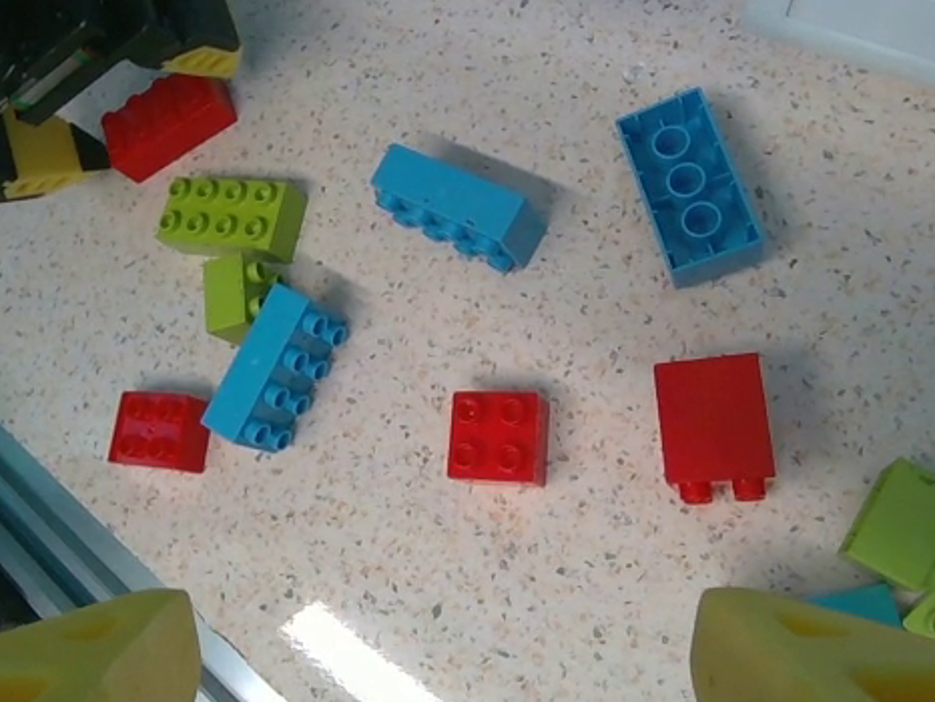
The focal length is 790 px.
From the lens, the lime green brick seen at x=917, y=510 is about 0.213 metres away.
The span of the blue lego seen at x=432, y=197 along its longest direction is 0.068 metres.
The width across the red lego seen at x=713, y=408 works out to 0.031 metres.
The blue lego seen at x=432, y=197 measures 0.027 metres across.
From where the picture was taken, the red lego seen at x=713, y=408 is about 0.241 metres away.
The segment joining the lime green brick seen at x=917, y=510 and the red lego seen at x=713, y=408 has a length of 0.060 metres.
